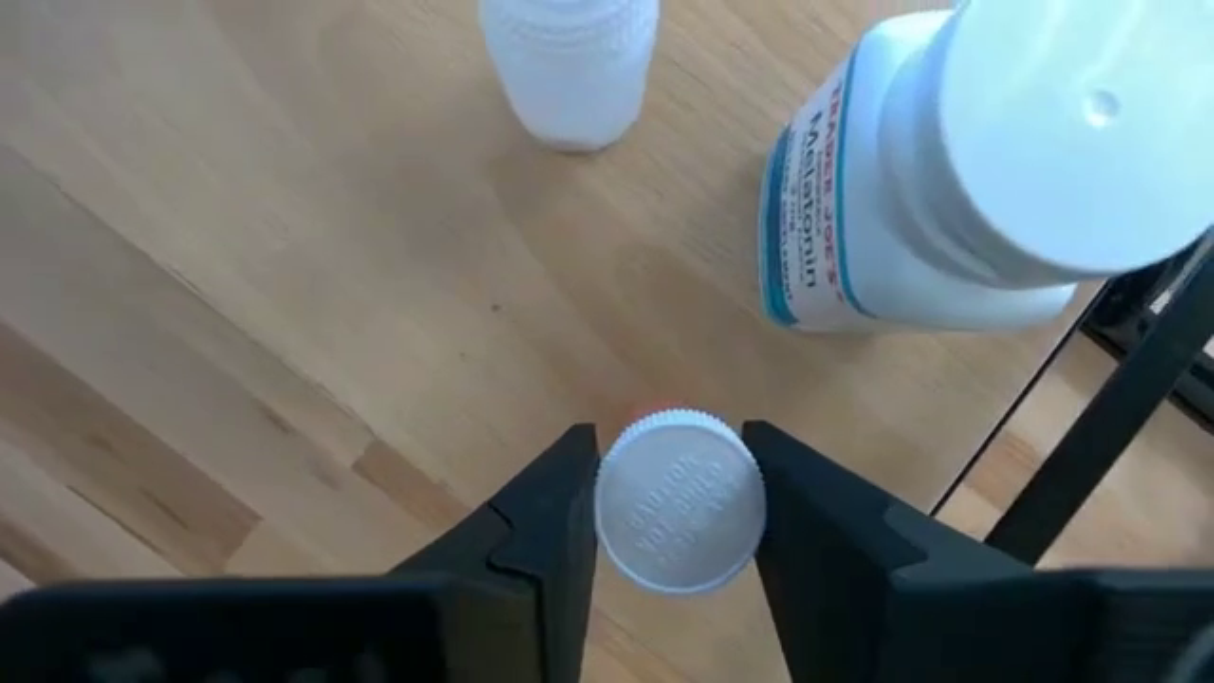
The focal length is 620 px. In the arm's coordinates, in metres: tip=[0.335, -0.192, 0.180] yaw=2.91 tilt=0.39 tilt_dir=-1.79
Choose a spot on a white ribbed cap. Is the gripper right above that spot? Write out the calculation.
White ribbed cap: pixel (678, 503)
Spot straight below the gripper: (680, 447)
Offset right in the image ≈ -0.002 m
Offset up in the image ≈ -0.007 m
Image right, in the arm's axes = (cos(yaw), sin(yaw)) = (cos(2.91), sin(2.91)) = (-0.973, 0.230)
Image up, in the arm's axes = (-sin(yaw), cos(yaw)) = (-0.230, -0.973)
Move = offset right × image right + offset up × image up = -0.002 × (-0.973, 0.230) + (-0.007) × (-0.230, -0.973) = (0.004, 0.006) m
Target = tip + move = (0.335, -0.192) + (0.004, 0.006) = (0.339, -0.186) m
Length of the move = √(0.004² + 0.006²) = 0.007 m
Lined up (within 0.02 m)? 0.007 < 0.02, so yes
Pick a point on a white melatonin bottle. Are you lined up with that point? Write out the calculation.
White melatonin bottle: pixel (958, 181)
Spot straight below the gripper: (680, 447)
Offset right in the image ≈ 0.028 m
Offset up in the image ≈ 0.035 m
Image right, in the arm's axes = (cos(yaw), sin(yaw)) = (cos(2.91), sin(2.91)) = (-0.973, 0.230)
Image up, in the arm's axes = (-sin(yaw), cos(yaw)) = (-0.230, -0.973)
Move = offset right × image right + offset up × image up = 0.028 × (-0.973, 0.230) + 0.035 × (-0.230, -0.973) = (-0.035, -0.028) m
Target = tip + move = (0.335, -0.192) + (-0.035, -0.028) = (0.300, -0.220) m
Length of the move = √((-0.035)² + (-0.028)²) = 0.045 m
Lined up (within 0.02 m)? 0.045 ≥ 0.02, so no
